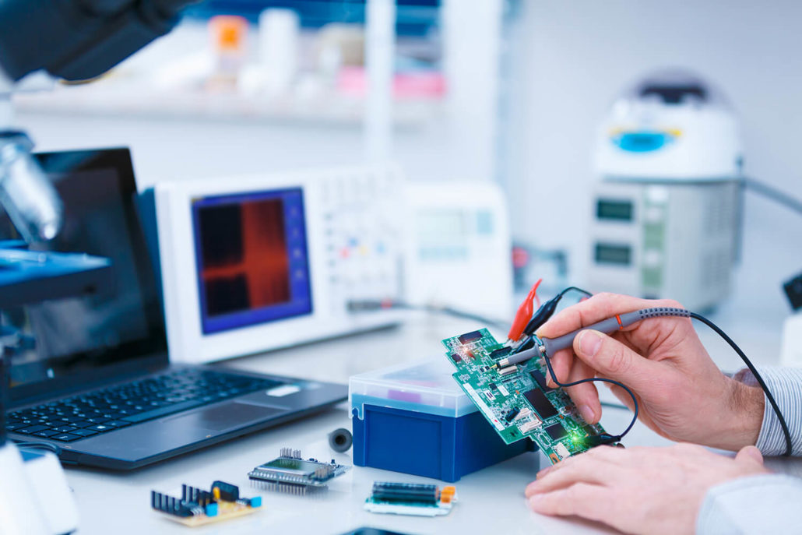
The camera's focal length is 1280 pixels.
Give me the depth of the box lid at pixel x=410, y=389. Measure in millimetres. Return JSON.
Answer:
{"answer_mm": 973}
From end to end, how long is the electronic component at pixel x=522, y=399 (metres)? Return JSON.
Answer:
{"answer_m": 0.137}
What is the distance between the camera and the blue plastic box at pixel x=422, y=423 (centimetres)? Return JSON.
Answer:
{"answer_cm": 96.7}
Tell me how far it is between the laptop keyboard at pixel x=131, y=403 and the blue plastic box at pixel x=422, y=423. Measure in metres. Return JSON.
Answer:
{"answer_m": 0.278}
